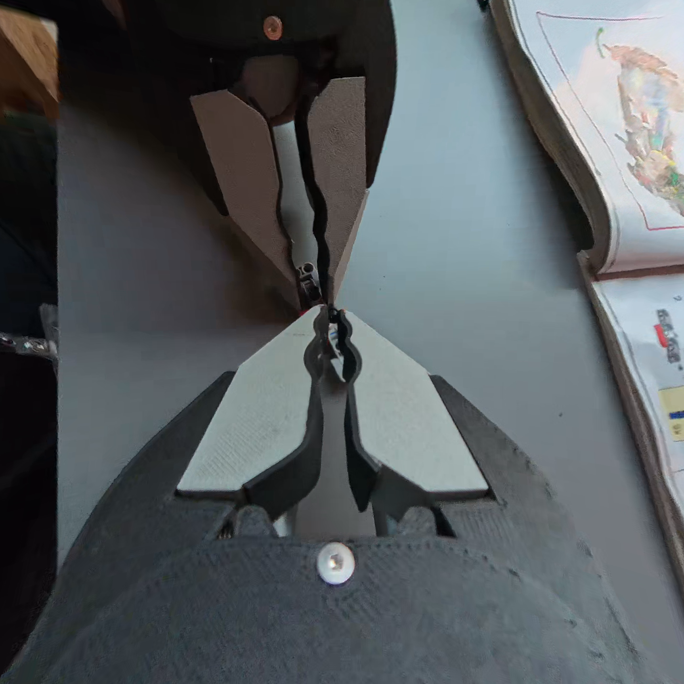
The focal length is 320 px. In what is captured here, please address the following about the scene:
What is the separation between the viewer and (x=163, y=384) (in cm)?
16.6

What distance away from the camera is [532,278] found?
8.21 inches

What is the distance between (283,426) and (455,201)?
0.20 m

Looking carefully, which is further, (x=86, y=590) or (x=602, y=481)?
(x=602, y=481)

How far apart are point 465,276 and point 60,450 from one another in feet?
0.79

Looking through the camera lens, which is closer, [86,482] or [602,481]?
[86,482]

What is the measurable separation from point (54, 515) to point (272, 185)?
0.29 metres

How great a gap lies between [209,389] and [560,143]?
265 millimetres

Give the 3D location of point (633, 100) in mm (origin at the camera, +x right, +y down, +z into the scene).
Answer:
(211, -176, 238)

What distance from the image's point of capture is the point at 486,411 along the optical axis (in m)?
0.19

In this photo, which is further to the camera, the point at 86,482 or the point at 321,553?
the point at 86,482

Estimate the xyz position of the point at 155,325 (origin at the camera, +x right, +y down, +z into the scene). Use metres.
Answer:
(-0.102, -0.009, 0.172)

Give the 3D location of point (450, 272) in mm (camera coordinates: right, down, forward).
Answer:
(68, -44, 202)

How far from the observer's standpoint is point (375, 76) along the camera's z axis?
0.12 m

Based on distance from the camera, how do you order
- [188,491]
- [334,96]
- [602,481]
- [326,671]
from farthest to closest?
1. [602,481]
2. [334,96]
3. [188,491]
4. [326,671]

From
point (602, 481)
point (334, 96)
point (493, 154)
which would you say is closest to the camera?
point (334, 96)

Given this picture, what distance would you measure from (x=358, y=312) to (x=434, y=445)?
0.12 m

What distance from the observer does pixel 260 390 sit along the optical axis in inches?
3.48

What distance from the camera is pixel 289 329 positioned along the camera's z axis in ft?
0.38

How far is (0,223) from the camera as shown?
0.26 metres

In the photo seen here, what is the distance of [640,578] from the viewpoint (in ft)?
0.58

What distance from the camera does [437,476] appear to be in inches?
2.67

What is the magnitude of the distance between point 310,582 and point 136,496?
0.127 ft
